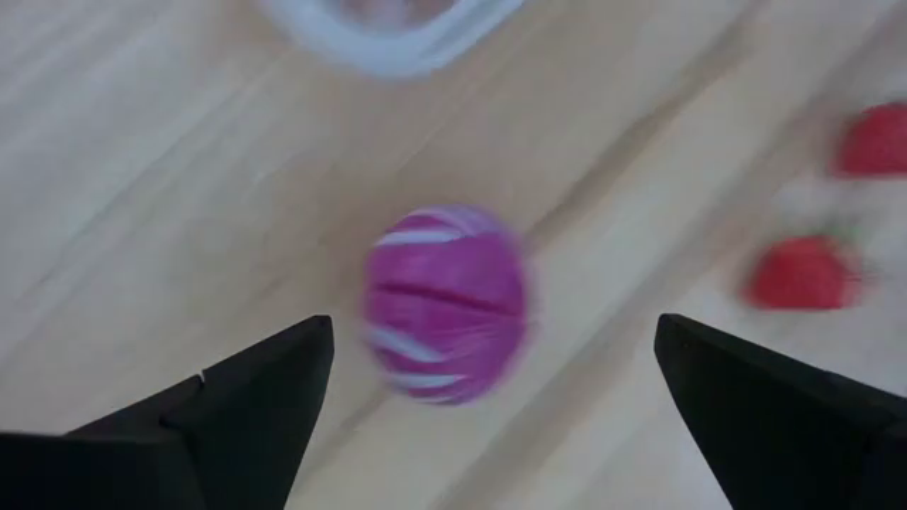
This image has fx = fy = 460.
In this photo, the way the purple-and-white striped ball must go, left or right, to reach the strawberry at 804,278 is right.
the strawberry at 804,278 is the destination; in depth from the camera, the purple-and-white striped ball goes farther
